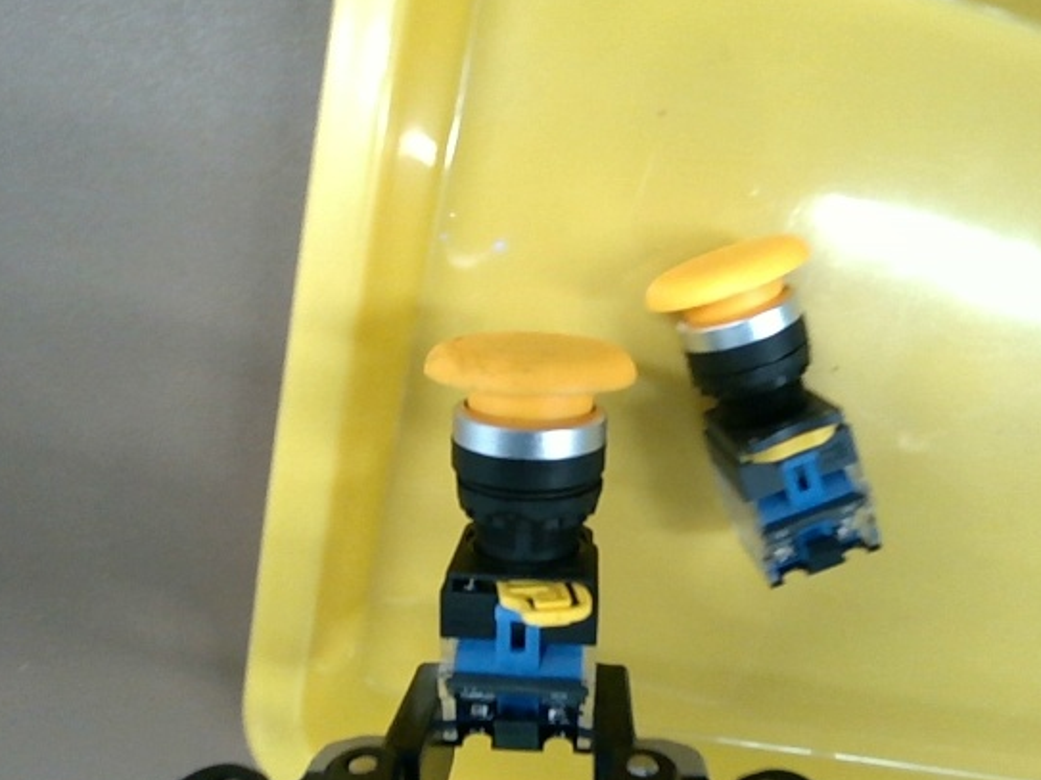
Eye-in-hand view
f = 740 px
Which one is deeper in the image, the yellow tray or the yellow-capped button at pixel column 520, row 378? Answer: yellow tray
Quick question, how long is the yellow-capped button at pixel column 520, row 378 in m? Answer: 0.036
